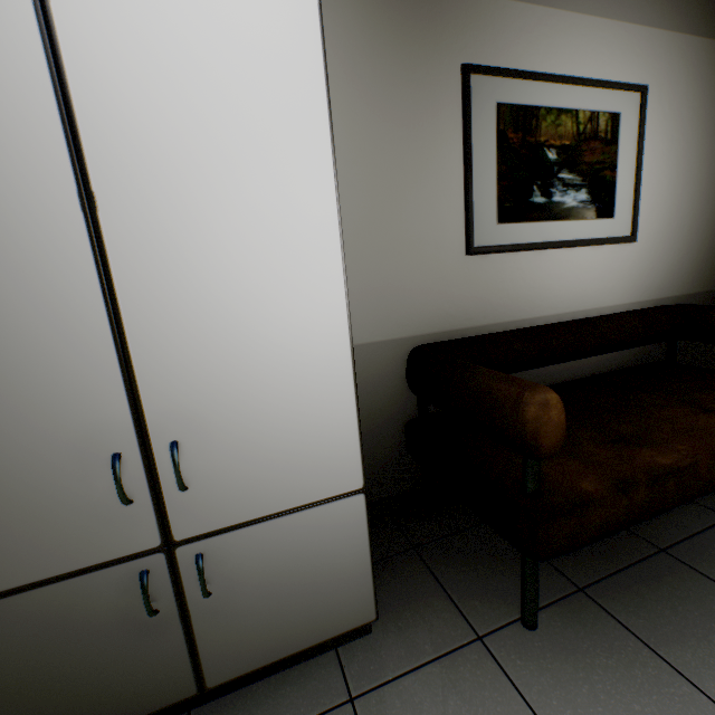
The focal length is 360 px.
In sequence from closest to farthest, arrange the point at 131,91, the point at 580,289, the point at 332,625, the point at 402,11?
the point at 131,91
the point at 332,625
the point at 402,11
the point at 580,289

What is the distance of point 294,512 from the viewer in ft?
3.68

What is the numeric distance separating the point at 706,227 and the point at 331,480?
324 centimetres

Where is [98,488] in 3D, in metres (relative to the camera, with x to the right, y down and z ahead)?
(-0.67, 0.34, 0.93)

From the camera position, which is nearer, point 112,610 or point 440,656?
point 112,610

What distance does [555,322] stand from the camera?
224cm

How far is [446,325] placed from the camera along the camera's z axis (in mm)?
1973

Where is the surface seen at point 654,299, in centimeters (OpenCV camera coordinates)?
(208, -40, 251)

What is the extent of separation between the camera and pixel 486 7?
5.71ft

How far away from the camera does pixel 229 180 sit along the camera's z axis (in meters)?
0.91

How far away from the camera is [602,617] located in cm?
135

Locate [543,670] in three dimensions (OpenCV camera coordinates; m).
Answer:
(0.62, 1.04, 1.19)

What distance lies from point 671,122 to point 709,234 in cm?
87

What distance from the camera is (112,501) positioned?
0.94 m

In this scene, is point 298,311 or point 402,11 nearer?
point 298,311

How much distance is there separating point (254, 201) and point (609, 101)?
2333 millimetres

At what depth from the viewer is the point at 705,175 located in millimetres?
2467

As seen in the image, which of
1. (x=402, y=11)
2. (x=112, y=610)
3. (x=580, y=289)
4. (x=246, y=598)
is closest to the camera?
(x=112, y=610)

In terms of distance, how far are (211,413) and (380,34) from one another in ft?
5.85

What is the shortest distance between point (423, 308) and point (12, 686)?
1.94 meters

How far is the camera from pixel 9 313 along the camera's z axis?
2.64 feet

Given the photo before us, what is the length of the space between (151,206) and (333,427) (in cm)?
76

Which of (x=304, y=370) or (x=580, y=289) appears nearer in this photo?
(x=304, y=370)
